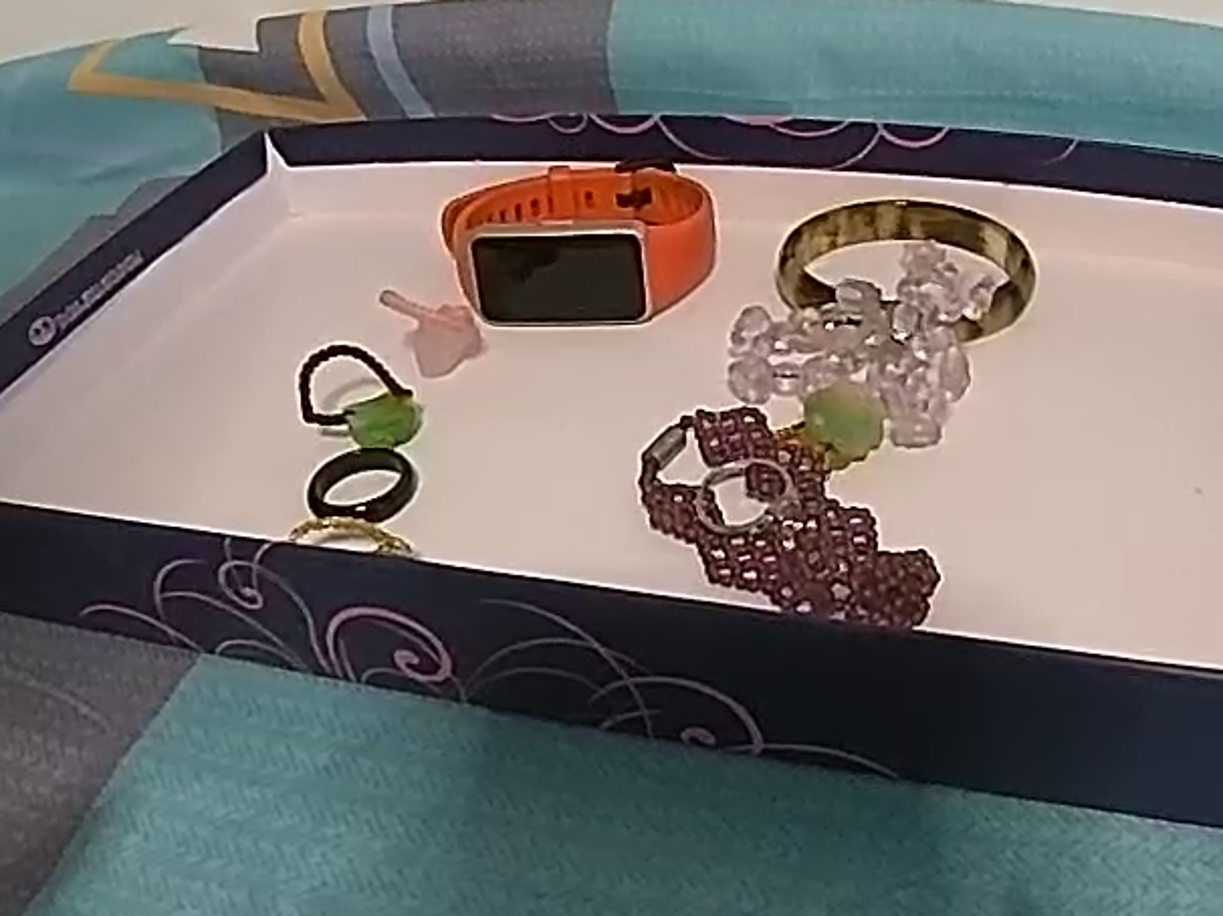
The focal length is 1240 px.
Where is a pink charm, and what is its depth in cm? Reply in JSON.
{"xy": [447, 331], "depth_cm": 27.7}
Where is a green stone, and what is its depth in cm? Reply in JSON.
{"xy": [840, 414], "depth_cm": 23.3}
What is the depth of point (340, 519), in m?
0.230
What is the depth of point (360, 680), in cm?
20.7
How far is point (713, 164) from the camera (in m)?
0.316
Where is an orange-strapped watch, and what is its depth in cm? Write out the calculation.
Pixel: (560, 249)
Opposite edges: (445, 245), (713, 245)
Size in the image = 713 − 445 = 268 px
Physical size ≈ 6.4 cm
Depth = focal length × physical size ÷ size in the image = 1240 × 6.4 ÷ 268 = 29.6 cm
